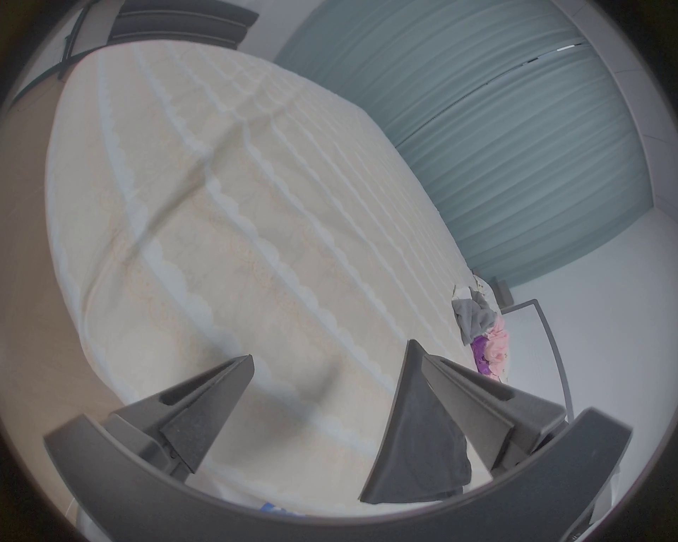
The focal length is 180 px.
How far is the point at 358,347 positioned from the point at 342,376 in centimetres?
3.8

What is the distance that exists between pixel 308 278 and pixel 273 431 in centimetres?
13.4

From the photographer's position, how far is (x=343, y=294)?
20.3cm

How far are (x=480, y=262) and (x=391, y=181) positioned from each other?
1.519 m

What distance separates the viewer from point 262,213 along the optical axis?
16.9cm

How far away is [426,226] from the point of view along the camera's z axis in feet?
2.066

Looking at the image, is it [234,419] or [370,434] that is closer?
[234,419]

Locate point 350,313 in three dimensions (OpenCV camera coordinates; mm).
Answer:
(13, 47, 199)

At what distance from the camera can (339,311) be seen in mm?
190

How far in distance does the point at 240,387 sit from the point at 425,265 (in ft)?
1.508

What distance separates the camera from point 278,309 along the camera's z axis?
0.146 meters

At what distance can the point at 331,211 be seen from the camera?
0.247 meters

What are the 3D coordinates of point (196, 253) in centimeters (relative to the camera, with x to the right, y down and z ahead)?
(-10.5, -1.3, 11.4)

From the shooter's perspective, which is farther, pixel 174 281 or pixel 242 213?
pixel 242 213

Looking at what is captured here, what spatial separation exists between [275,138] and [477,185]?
63.00 inches

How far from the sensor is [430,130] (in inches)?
43.49

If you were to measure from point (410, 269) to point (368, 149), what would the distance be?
437 mm

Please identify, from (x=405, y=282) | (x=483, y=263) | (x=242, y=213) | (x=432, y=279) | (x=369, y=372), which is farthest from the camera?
(x=483, y=263)

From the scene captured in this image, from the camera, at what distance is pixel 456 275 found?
696 millimetres

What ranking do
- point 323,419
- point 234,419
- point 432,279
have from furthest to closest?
point 432,279 → point 323,419 → point 234,419

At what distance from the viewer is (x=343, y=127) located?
469mm

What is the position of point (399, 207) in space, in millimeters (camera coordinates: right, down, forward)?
(170, -176, 479)

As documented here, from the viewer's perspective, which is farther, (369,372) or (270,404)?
(369,372)
